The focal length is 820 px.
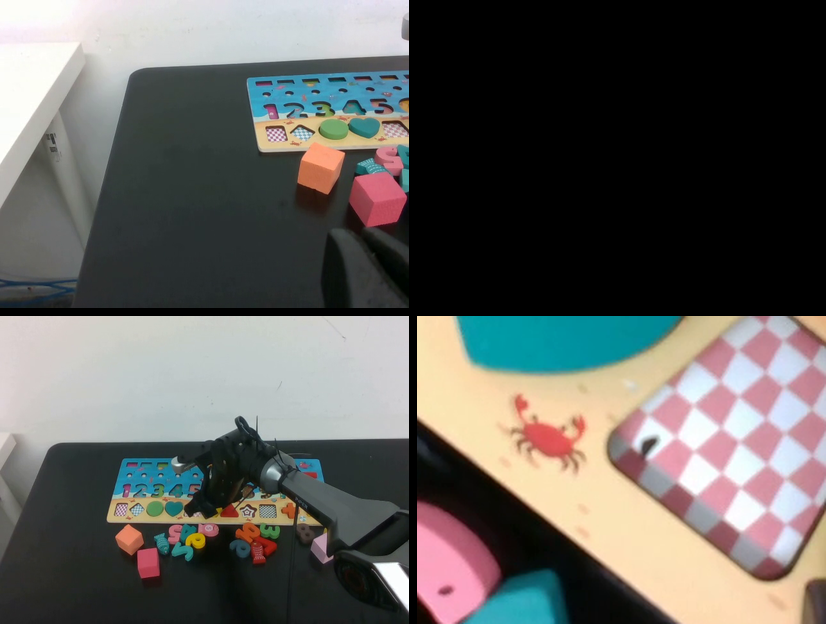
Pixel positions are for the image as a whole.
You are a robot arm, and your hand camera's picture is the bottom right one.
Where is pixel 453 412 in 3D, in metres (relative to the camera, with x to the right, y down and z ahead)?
(-0.026, -0.009, 0.128)

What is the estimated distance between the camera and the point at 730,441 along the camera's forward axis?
128mm

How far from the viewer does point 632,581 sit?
0.130 meters

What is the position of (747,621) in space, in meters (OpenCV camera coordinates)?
(0.020, 0.024, 0.130)

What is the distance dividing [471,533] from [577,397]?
1.06 inches

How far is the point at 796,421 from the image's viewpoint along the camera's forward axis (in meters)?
0.127

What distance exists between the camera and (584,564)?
0.443 ft

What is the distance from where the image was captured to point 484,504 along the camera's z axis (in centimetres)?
13.5

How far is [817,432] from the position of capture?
0.127 meters

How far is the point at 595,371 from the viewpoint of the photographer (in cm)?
12.6

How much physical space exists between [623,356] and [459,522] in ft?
0.121

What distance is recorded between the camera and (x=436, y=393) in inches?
5.03

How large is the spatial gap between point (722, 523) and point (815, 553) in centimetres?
1.5

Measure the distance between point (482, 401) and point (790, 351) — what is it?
4.8 centimetres
